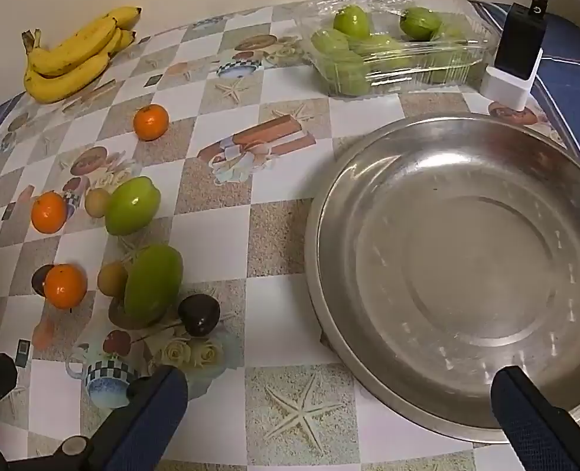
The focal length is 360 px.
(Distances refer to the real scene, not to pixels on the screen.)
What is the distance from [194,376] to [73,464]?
0.533 ft

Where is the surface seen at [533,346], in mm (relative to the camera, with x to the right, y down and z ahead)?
(150, 68, 181)

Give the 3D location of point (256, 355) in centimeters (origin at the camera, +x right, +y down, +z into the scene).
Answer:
(-2.2, 7.3, 21.5)

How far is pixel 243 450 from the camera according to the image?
185mm

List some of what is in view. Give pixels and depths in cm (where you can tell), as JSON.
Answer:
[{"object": "black charger", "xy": [518, 36], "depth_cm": 23.7}, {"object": "patterned tablecloth", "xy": [303, 237]}]

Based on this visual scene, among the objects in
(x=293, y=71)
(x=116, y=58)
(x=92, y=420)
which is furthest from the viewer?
(x=116, y=58)

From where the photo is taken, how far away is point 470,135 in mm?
250

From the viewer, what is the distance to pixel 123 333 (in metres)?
0.239

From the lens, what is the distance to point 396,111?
305mm

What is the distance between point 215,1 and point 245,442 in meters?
0.559

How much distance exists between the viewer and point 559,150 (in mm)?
218

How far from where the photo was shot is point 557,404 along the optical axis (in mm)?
144

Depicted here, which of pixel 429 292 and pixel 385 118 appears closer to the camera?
pixel 429 292

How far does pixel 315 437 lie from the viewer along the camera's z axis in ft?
0.597

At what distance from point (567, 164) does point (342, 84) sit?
20.3 cm

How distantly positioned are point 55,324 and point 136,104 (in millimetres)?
261

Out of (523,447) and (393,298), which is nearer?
(523,447)

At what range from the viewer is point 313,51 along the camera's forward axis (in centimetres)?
31.6
